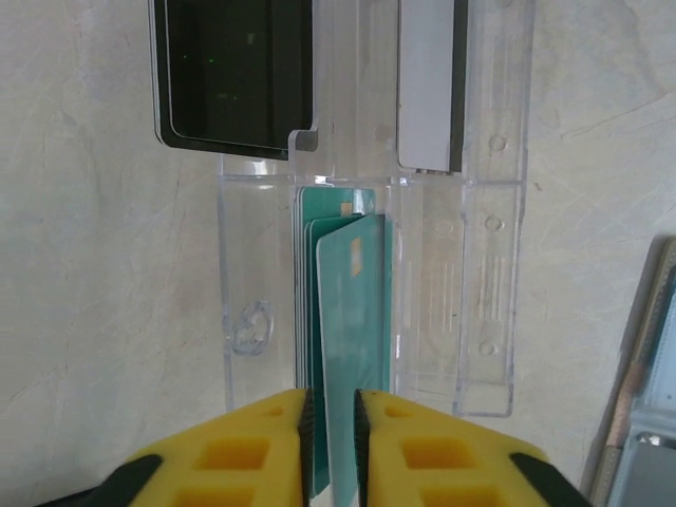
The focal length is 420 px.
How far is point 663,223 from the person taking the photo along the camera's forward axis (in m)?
0.181

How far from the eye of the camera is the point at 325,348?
0.383 ft

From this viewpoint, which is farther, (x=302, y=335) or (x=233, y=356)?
(x=233, y=356)

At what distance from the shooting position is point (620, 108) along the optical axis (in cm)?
17.8

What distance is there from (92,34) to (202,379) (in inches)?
8.03

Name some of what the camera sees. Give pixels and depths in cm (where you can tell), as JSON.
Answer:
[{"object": "black card", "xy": [232, 74], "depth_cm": 10.7}, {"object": "clear rack", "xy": [485, 317]}, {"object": "teal credit card", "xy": [353, 305], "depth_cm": 13.1}, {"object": "silver-grey card", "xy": [427, 86], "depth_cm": 13.7}]

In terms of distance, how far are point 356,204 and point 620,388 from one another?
16.1cm

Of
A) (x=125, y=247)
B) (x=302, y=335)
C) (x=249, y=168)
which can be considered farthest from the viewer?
(x=125, y=247)

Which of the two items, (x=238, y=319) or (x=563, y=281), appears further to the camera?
(x=238, y=319)

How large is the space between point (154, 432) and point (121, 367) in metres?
0.046

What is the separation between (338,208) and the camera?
12.9cm

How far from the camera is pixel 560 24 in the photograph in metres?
0.178

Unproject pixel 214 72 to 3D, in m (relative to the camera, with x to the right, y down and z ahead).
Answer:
(-0.029, -0.046, 0.103)

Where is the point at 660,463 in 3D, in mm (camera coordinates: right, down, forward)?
(149, 94, 186)

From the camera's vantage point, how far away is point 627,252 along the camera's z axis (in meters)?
0.185

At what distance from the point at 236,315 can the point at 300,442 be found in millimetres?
169

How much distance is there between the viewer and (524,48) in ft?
0.599

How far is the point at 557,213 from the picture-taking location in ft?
0.621
